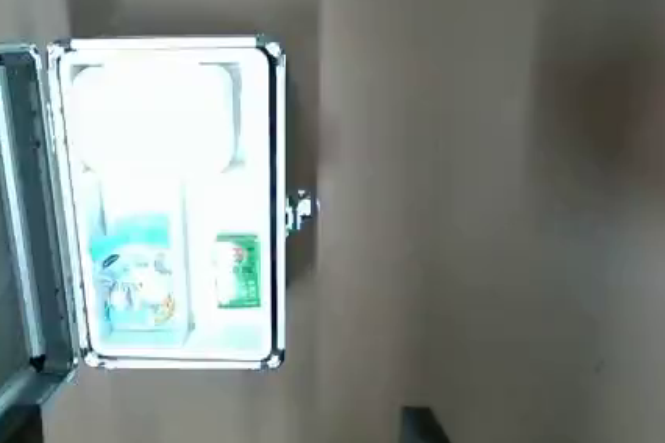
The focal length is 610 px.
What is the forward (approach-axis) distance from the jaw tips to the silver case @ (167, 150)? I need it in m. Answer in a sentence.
Measured along the approach axis, the fingertips are short of the silver case @ (167, 150) by 0.287 meters.
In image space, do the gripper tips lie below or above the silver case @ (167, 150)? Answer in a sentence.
The gripper tips appear below the silver case @ (167, 150) in the photo.
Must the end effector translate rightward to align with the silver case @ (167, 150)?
No.
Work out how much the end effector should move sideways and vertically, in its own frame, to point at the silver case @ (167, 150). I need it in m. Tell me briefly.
You'd move 0.060 meters to the left and 0.064 meters up.
